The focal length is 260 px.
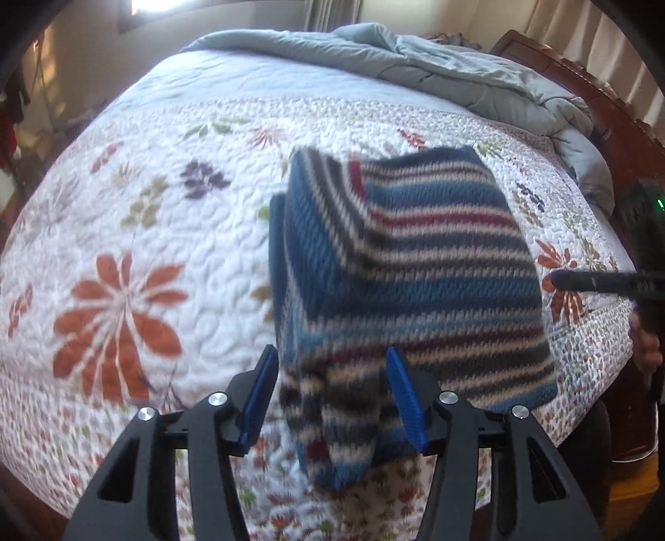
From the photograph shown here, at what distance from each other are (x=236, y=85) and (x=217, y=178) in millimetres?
513

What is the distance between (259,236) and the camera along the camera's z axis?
0.794 feet

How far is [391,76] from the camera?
66.6 cm

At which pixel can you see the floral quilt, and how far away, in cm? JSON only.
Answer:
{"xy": [145, 207], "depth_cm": 23.2}

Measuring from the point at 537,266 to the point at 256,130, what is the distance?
1.639 ft

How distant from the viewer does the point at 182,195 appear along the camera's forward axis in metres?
0.25

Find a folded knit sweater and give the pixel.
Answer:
(415, 258)

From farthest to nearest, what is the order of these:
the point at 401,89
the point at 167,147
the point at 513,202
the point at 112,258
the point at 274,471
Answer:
the point at 401,89, the point at 513,202, the point at 167,147, the point at 112,258, the point at 274,471

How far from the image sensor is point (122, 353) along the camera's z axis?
0.504ft

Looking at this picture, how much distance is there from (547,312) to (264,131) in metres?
0.51

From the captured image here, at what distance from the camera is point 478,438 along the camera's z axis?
0.05 meters

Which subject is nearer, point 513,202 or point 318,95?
point 513,202

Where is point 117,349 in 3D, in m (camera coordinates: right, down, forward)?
(-0.182, 0.056, 0.154)

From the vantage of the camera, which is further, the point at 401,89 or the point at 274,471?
the point at 401,89

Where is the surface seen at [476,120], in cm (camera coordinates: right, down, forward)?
(43.7, -49.4, 56.6)

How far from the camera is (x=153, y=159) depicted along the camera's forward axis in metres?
0.29

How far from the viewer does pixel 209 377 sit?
6.51 inches

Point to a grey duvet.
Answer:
(457, 75)

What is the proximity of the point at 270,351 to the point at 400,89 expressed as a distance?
35.02 inches

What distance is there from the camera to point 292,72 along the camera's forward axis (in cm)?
62.9
